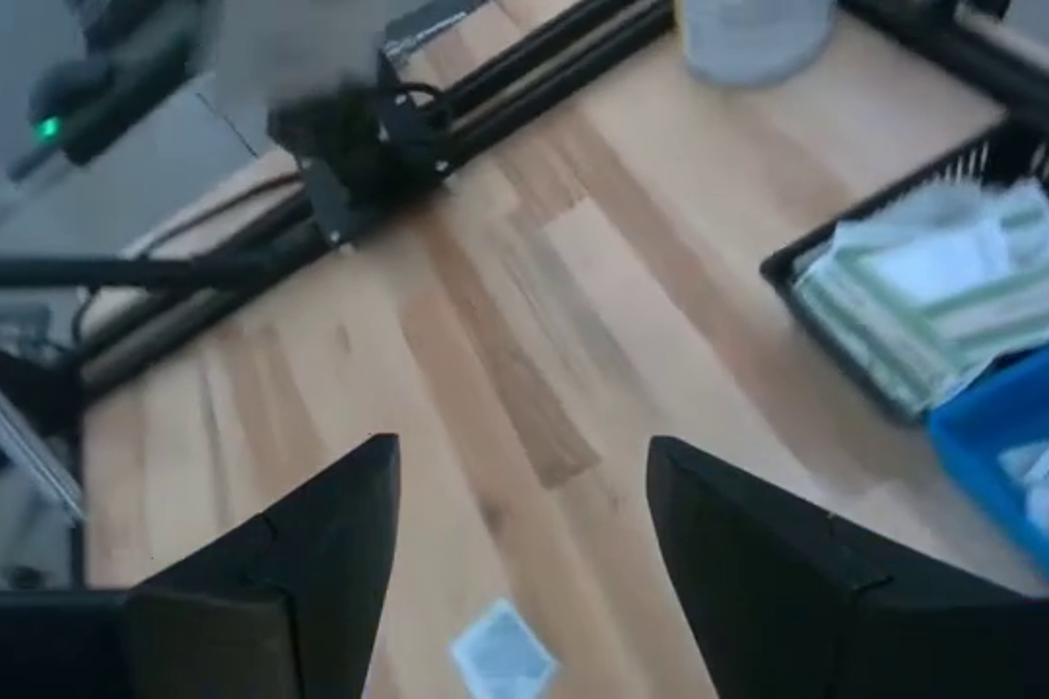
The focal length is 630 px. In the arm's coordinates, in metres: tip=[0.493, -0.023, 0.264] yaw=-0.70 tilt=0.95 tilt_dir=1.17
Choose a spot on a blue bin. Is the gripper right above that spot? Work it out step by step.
Blue bin: pixel (1015, 410)
Where the gripper would land: (683, 632)
Offset right in the picture ≈ 0.169 m
Offset up in the picture ≈ 0.088 m
Picture right, in the arm's axes = (cos(yaw), sin(yaw)) = (cos(-0.70), sin(-0.70)) = (0.765, -0.644)
Picture up, in the arm's axes = (-sin(yaw), cos(yaw)) = (0.644, 0.765)
Move = offset right × picture right + offset up × picture up = 0.169 × (0.765, -0.644) + 0.088 × (0.644, 0.765) = (0.186, -0.042) m
Target = tip + move = (0.493, -0.023) + (0.186, -0.042) = (0.679, -0.065) m
Distance to move = √(0.186² + (-0.042)²) = 0.191 m
Lined up (within 0.02 m)? 0.191 ≥ 0.02, so no
